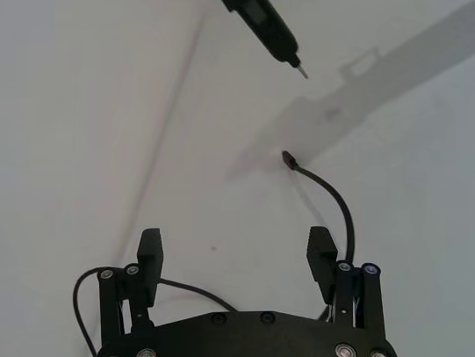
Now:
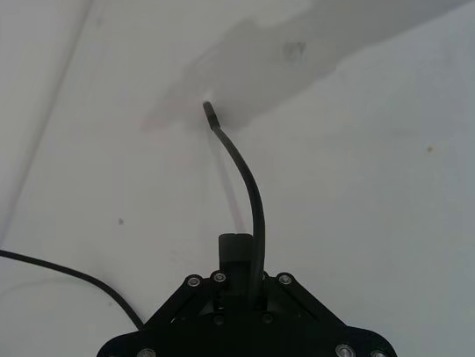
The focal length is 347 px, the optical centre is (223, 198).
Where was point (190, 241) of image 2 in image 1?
[274, 243]
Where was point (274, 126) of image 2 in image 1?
[326, 162]
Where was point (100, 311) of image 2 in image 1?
[210, 301]
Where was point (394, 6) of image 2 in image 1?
[401, 77]
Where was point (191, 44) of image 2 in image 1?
[257, 120]
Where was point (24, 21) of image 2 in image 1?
[131, 119]
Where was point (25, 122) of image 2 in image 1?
[130, 189]
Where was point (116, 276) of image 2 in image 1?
[219, 276]
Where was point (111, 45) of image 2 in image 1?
[194, 129]
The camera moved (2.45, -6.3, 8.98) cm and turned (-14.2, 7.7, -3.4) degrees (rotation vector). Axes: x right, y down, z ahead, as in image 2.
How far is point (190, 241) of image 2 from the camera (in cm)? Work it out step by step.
In image 1: (274, 243)
Lens distortion: small
With the camera's turn undone = (274, 243) rotated by (14.2, -7.7, 3.4) degrees = (227, 158)
Shift in y = 158 − 241 = -83 px
Pixels from centre = 158 − 198 = -40 px
Depth = (focal length × move down − pixels from centre × move ahead) / shift = (347 × (-6.3) − (-40) × 8.98) / (-83) = (-2186.1 − (-359.2)) / (-83) = -1826.9 / (-83) = 22.0 cm
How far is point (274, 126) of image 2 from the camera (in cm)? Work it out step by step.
In image 1: (326, 162)
Lens distortion: small
With the camera's turn undone = (326, 162) rotated by (14.2, -7.7, 3.4) degrees = (286, 79)
Shift in y = 79 − 126 = -47 px
Pixels from centre = 79 − 198 = -119 px
Depth = (focal length × move down − pixels from centre × move ahead) / shift = (347 × (-6.3) − (-119) × 8.98) / (-47) = (-2186.1 − (-1068.62)) / (-47) = -1117.48 / (-47) = 23.8 cm
